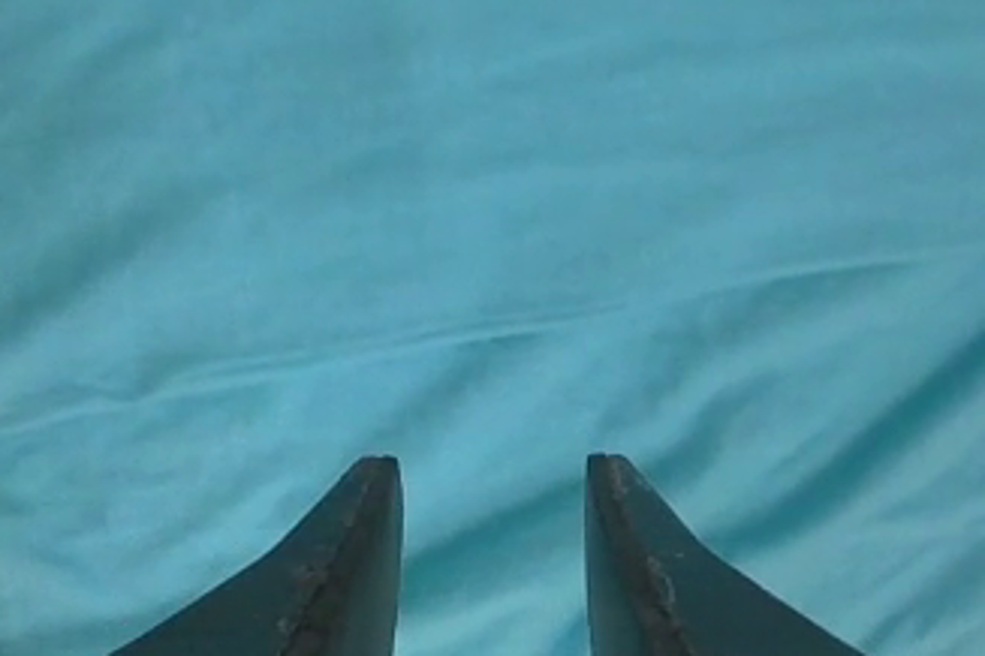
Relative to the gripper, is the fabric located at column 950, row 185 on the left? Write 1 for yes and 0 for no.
0
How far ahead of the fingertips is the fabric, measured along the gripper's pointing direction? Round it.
12 cm.
